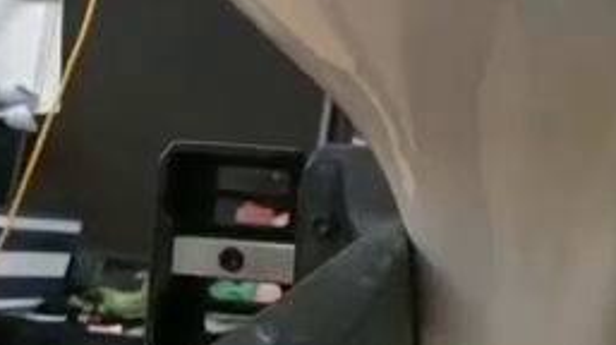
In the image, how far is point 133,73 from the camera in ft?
10.573

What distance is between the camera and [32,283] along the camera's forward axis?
2877 millimetres

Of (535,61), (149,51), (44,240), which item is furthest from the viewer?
(149,51)

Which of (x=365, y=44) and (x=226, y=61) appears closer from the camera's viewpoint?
(x=365, y=44)

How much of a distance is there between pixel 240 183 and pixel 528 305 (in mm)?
127

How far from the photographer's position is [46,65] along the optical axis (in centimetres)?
360.9

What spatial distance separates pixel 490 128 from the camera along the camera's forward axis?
0.248 feet

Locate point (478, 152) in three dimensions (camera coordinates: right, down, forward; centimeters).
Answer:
(1.8, -0.2, 7.8)

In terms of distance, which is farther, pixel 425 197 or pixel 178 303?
pixel 178 303

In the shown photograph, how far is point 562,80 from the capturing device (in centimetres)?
7.0

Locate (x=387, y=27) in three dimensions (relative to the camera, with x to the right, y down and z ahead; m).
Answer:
(0.007, -0.013, 0.071)

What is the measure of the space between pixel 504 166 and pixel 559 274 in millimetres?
17

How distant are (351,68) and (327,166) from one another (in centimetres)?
11.4

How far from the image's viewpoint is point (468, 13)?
6.7 cm

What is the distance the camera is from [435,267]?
0.306 ft

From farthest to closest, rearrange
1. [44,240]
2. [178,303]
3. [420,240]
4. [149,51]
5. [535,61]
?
[149,51], [44,240], [178,303], [420,240], [535,61]

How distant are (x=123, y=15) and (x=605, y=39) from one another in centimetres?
334.6

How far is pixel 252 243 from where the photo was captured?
209 millimetres

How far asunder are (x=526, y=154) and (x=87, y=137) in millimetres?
3286

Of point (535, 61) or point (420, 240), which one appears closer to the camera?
point (535, 61)

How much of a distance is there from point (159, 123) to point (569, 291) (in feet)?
10.281

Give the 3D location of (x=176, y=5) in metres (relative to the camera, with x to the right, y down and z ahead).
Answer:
(-0.506, -0.666, 3.202)

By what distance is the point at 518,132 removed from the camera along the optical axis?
0.075 metres
